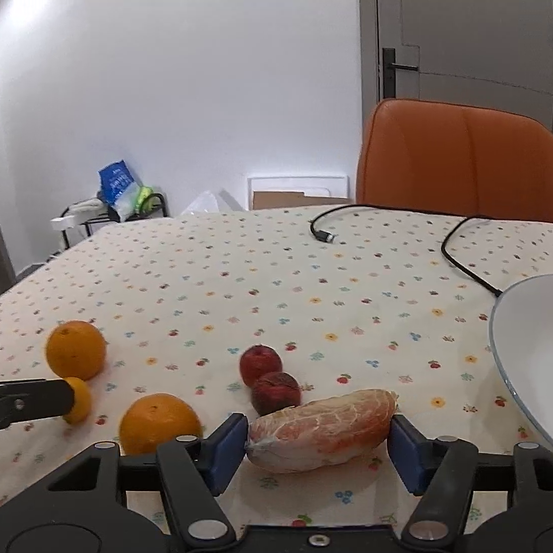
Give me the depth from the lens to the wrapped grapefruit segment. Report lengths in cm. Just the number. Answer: 12.4
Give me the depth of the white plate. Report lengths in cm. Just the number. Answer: 20.5
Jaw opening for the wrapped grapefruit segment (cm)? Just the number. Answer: 2.4
